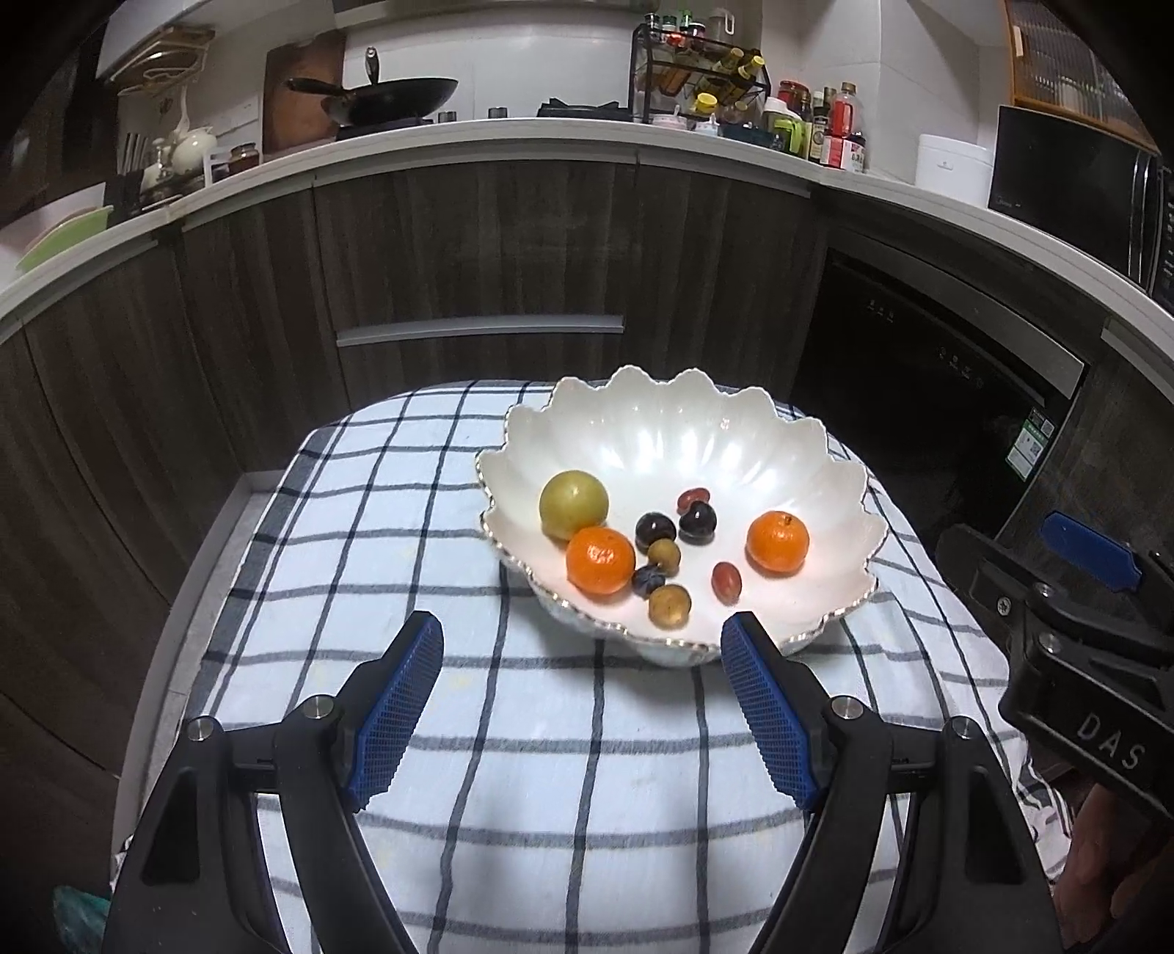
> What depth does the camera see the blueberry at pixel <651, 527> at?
30.5 centimeters, roughly.
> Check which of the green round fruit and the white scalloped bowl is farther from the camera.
It would be the white scalloped bowl.
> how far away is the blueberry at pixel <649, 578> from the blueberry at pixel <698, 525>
6.2 centimeters
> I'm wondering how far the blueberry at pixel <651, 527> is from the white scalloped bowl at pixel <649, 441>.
It comes to 11.4 centimeters.
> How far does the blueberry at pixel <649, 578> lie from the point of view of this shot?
I'd say 28.1 centimeters.
